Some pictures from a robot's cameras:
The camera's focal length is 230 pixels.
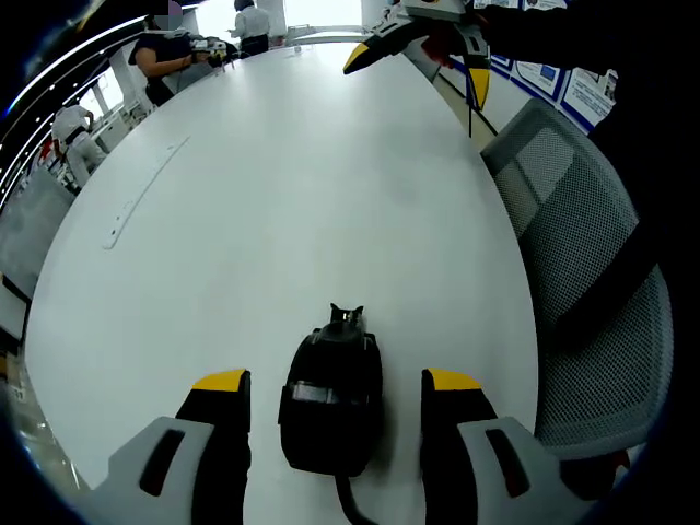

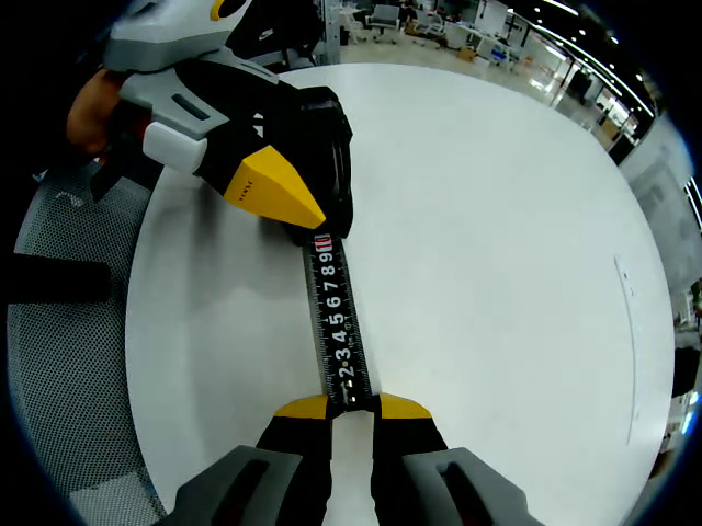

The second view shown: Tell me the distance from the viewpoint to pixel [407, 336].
Roughly 139 mm.
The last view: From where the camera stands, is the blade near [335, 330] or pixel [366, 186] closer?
The blade near [335, 330].
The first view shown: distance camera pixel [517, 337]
Roughly 173 mm.
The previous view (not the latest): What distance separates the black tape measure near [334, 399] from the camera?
Roughly 81 mm.
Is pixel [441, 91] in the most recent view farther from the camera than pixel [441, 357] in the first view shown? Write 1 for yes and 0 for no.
1
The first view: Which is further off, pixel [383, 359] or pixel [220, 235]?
Pixel [220, 235].
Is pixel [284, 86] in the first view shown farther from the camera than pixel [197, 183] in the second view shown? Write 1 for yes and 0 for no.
1
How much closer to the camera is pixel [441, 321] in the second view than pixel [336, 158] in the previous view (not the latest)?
146 mm.
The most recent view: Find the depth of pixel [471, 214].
Roughly 171 mm.
